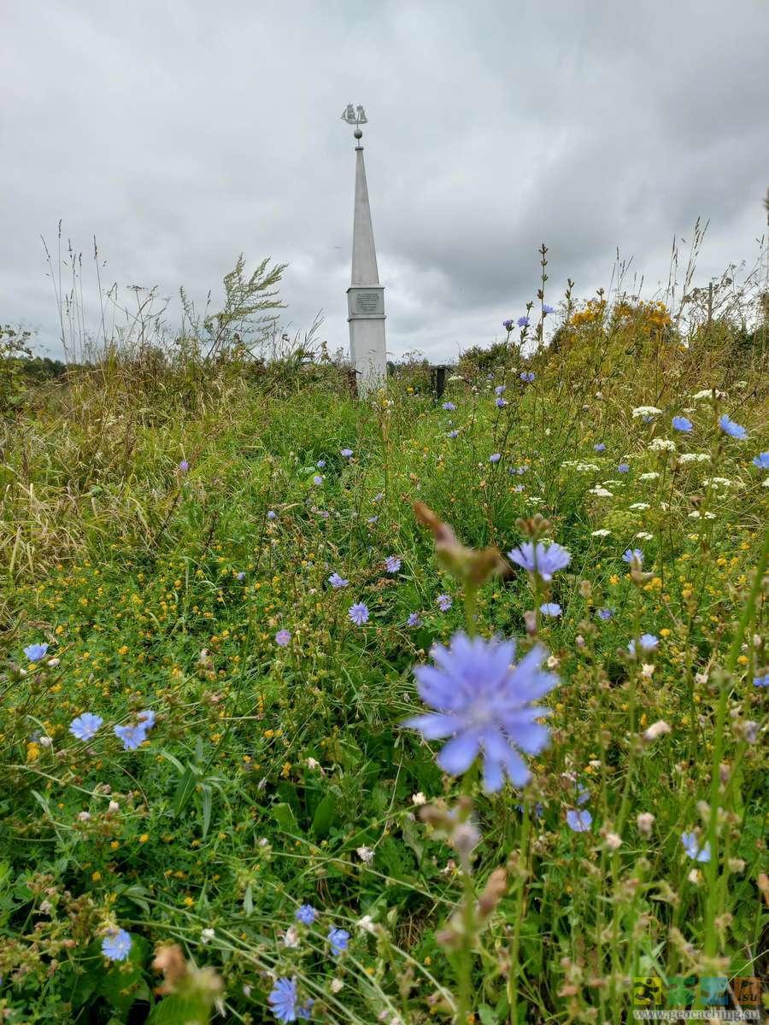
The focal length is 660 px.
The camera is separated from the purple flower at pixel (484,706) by six inches.
